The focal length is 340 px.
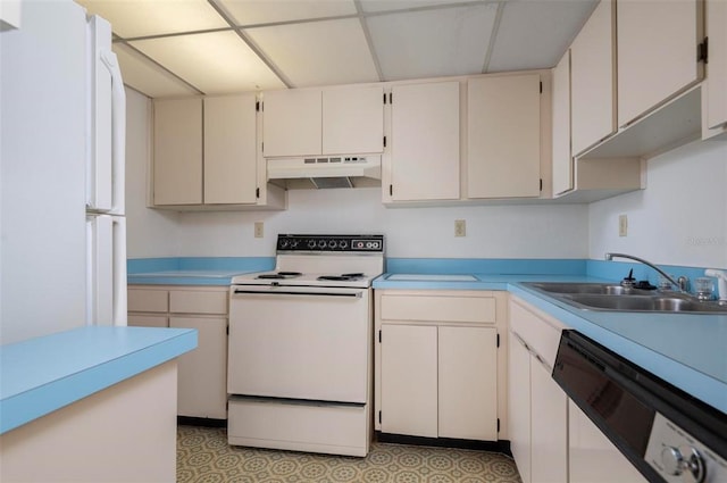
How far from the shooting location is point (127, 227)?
7.55 feet

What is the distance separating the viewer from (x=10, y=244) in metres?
0.78

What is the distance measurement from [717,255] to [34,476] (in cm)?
189

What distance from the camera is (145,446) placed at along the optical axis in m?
0.69

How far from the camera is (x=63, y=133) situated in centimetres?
92

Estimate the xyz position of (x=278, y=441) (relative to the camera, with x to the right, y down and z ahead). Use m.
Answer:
(-0.46, 1.09, 1.88)

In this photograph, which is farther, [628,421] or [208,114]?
[208,114]

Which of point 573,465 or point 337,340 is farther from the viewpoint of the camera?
point 337,340

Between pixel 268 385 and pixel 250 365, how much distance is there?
0.15 m

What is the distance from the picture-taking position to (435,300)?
6.13ft

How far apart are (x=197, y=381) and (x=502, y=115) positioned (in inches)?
95.1

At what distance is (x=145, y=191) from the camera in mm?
2459

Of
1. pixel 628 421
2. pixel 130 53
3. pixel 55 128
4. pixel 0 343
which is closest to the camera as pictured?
pixel 628 421

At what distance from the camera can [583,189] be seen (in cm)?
168

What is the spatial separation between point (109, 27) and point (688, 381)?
1.65 metres

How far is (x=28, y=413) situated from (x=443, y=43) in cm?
199

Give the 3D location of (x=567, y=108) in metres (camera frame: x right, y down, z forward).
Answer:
(1.03, -0.67, 1.74)

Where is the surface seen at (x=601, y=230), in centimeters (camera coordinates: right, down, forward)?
(142, -7, 206)

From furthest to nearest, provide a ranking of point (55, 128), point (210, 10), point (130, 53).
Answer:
1. point (130, 53)
2. point (210, 10)
3. point (55, 128)

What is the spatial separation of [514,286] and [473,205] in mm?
774

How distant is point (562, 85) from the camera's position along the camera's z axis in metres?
1.80

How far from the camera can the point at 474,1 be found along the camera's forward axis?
4.81ft
